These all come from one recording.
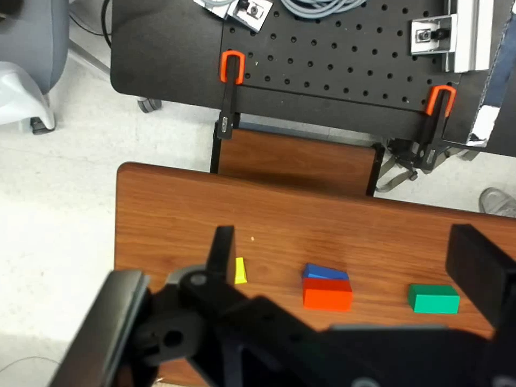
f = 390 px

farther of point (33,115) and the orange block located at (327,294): point (33,115)
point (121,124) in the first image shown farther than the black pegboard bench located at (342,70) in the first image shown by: 32.2 inches
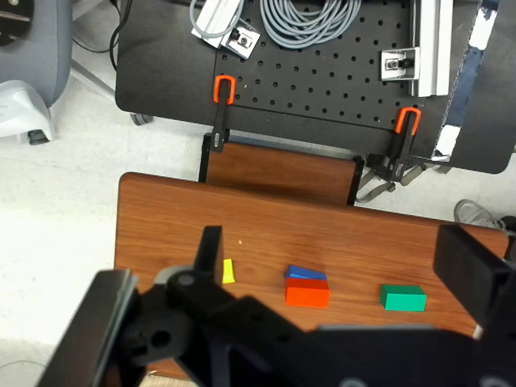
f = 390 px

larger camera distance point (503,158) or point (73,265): point (73,265)
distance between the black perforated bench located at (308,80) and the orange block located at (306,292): 12.1 inches
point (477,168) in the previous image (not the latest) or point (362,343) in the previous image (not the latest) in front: point (362,343) in the previous image (not the latest)
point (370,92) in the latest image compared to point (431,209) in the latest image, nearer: point (370,92) in the latest image
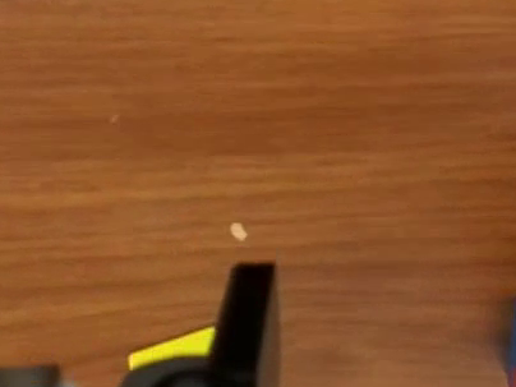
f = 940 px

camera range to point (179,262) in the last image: 11.4 inches
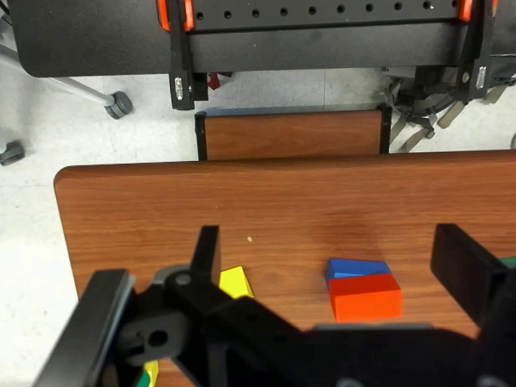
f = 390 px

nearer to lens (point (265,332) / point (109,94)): point (265,332)
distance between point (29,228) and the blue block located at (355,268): 46.9 inches
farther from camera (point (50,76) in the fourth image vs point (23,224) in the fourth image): point (23,224) in the fourth image
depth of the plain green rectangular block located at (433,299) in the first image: 20.9 inches
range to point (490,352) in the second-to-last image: 11.2 inches
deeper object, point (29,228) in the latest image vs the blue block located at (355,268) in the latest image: point (29,228) in the latest image
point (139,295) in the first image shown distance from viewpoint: 4.2 inches
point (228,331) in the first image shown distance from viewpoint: 3.6 inches
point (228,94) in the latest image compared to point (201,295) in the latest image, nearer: point (201,295) in the latest image
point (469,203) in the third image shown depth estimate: 10.7 inches
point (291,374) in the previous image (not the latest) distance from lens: 11.7 inches
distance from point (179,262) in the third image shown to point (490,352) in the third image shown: 3.9 inches
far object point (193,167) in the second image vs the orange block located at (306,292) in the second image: point (193,167) in the second image
